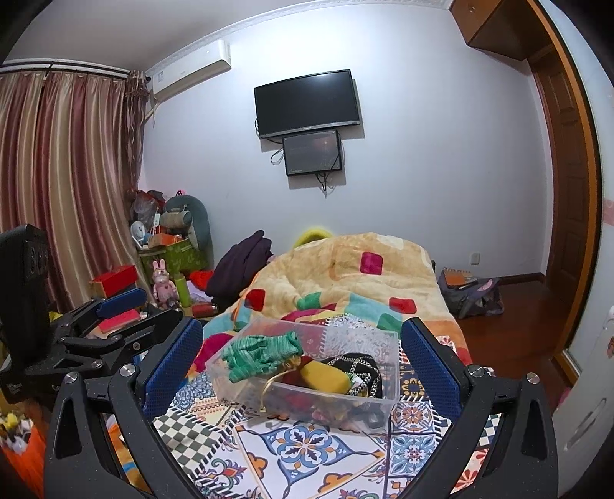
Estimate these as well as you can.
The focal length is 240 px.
What's the camera depth reading for the green knitted cloth seen at 261,355? No need to be exact. Answer in a sentence.
Answer: I'd estimate 0.3 m.
Which is nearer in depth, point 192,141 or the bag seen at 470,294? Answer in a sentence.
Answer: The bag seen at 470,294 is the nearer one.
Which one is closer to the lens, point 98,239 or the dark patterned cloth seen at 361,370, in this image? Answer in a sentence.
Answer: The dark patterned cloth seen at 361,370 is closest.
Checking: how far is point 199,405 from my camera right now? No need to be exact. Tell me briefly.
Answer: Around 0.3 m.
How far do you reckon the green knitted cloth seen at 261,355 is from the bag seen at 470,294? No need to be exact. Answer in a sentence.
Answer: That's roughly 1.4 m.
